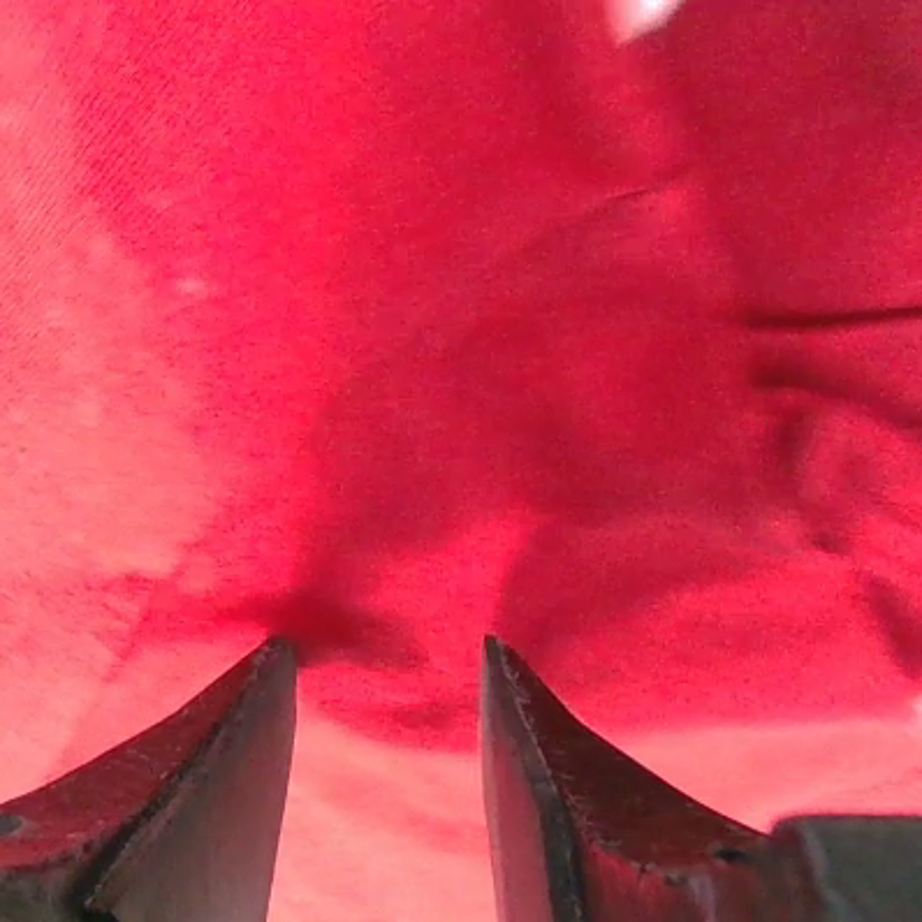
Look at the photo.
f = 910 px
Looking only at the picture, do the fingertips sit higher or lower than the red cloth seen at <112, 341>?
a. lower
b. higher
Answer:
a
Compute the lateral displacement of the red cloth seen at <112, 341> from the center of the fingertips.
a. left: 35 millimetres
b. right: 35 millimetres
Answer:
a
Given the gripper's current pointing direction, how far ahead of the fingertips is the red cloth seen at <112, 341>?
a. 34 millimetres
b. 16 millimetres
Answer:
b
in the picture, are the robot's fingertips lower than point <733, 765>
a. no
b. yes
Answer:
a
